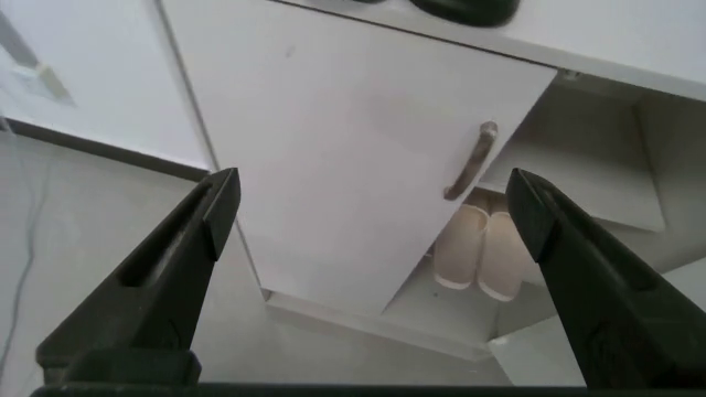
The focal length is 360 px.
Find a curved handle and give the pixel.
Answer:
(469, 162)

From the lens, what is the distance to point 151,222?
35.90 inches

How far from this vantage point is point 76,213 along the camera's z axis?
0.925m

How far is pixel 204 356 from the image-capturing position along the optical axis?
2.519 feet

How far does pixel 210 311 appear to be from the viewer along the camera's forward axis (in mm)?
816
